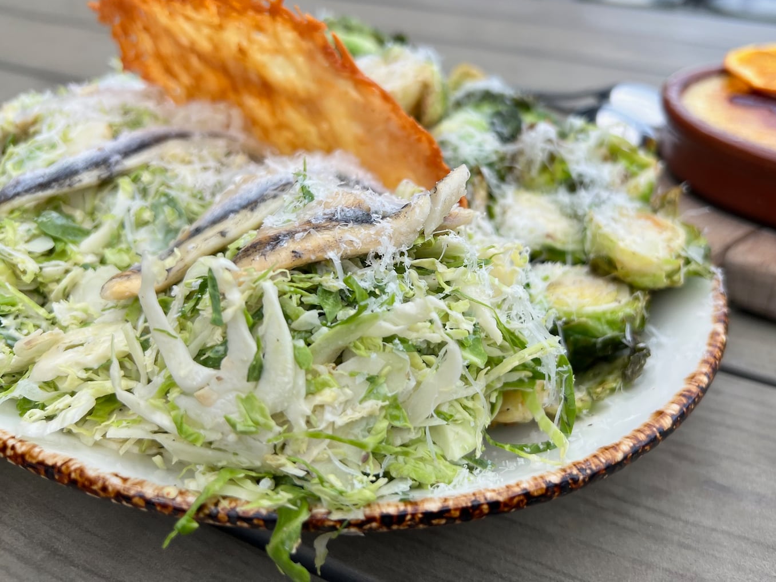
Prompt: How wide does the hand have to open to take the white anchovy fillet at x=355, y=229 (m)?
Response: Roughly 0.014 m.

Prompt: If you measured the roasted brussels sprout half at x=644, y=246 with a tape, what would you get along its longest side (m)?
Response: It comes to about 0.038 m.

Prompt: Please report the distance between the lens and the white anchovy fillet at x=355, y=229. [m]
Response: I'd say 0.269 m.

